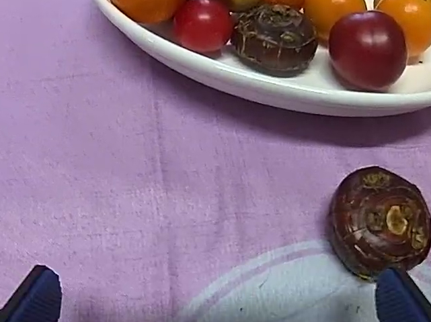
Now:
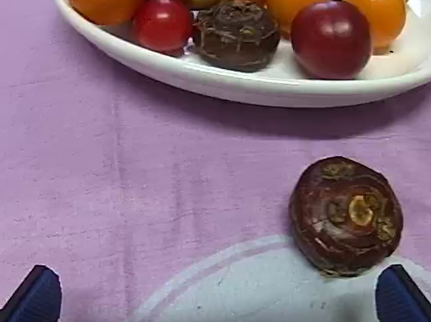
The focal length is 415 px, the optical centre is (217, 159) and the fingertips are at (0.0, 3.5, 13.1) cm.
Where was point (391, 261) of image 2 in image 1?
[419, 268]
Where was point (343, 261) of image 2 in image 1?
[379, 269]
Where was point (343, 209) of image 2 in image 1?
[381, 218]
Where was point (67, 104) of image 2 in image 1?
[105, 101]
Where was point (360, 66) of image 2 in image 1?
[395, 77]
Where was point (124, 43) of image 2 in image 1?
[165, 43]
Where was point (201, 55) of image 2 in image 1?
[240, 58]
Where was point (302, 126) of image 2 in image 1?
[337, 134]
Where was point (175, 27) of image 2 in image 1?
[216, 28]
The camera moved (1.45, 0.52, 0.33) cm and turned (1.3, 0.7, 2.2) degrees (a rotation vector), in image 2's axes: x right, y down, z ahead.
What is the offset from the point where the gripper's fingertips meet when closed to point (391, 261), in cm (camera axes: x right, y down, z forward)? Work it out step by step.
Match in image 1: (419, 268)
Lens distortion: too large to triangulate
Depth by eye: about 14.3 cm
Right of the camera: about 6.6 cm
Down from the camera: about 3.8 cm
From the fingertips = (right, down, depth) - fingertips = (6.6, 3.8, 14.3) - (0.0, 3.5, 13.1) = (6.6, 0.3, 1.2) cm
Would the fingertips close on that exact spot? no
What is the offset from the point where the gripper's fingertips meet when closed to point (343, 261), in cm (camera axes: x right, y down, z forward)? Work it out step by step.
Match in image 1: (379, 269)
Lens distortion: too large to triangulate
Depth by eye: about 12.9 cm
Right of the camera: about 4.2 cm
Down from the camera: about 3.4 cm
From the fingertips = (right, down, depth) - fingertips = (4.2, 3.4, 12.9) - (0.0, 3.5, 13.1) = (4.2, -0.1, -0.2) cm
Would the fingertips close on that exact spot? maybe
